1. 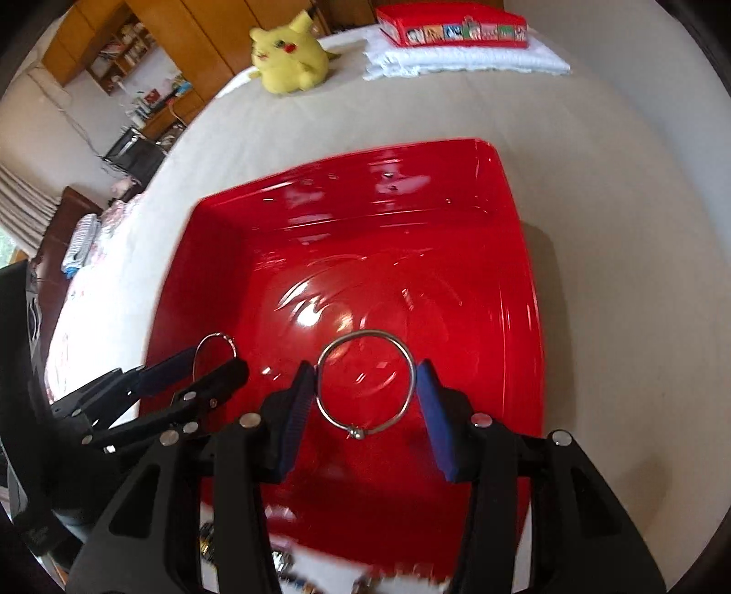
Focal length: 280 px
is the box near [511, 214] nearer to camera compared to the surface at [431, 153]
yes
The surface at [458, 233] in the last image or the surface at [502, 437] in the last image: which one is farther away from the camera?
the surface at [458, 233] in the last image
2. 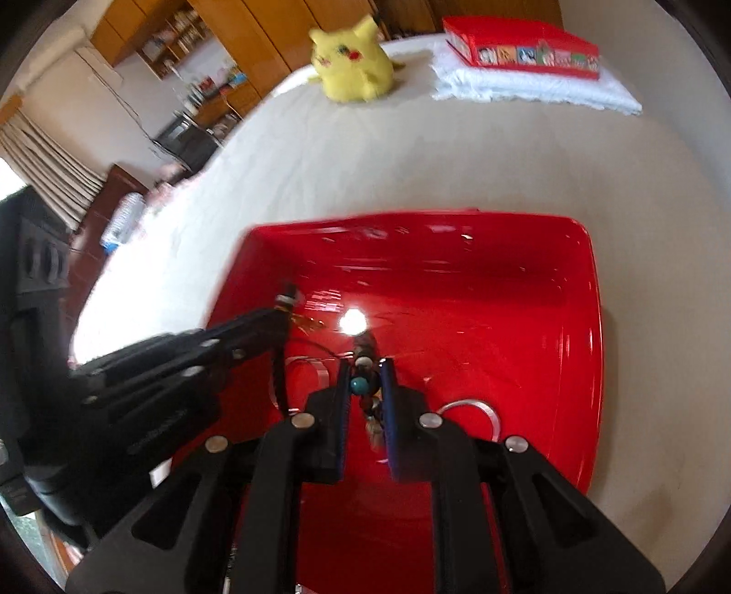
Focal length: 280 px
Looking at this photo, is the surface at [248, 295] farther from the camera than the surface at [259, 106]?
no
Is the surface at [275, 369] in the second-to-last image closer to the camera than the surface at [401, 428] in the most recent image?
no
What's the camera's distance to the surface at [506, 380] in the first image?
~150 mm
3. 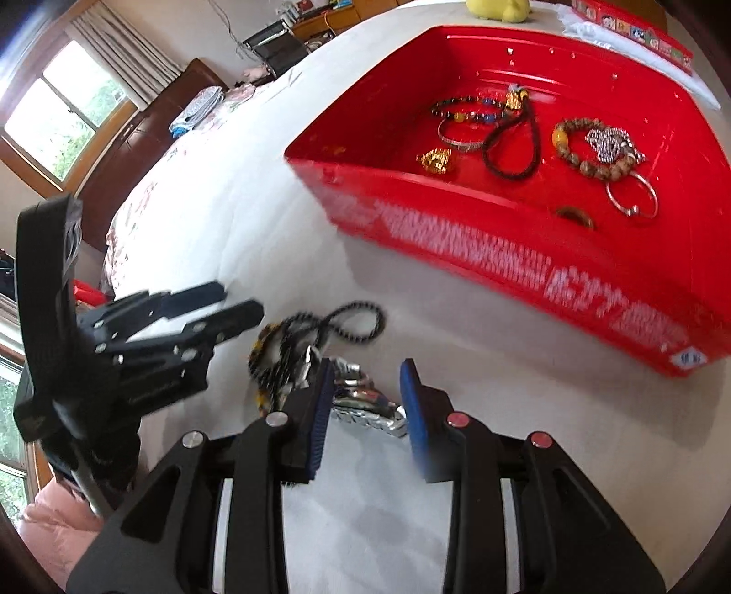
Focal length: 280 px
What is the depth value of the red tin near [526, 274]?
~102 mm
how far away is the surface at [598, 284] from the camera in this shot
~75 mm
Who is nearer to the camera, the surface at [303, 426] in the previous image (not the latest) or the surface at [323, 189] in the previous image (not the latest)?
the surface at [303, 426] in the previous image (not the latest)
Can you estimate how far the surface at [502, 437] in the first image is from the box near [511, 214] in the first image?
~106 mm
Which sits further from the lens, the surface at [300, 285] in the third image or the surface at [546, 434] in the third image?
the surface at [300, 285] in the third image
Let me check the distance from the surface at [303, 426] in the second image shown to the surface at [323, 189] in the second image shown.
~289 mm
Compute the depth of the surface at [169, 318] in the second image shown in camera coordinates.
~328 mm
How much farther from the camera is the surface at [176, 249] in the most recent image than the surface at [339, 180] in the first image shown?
89 mm
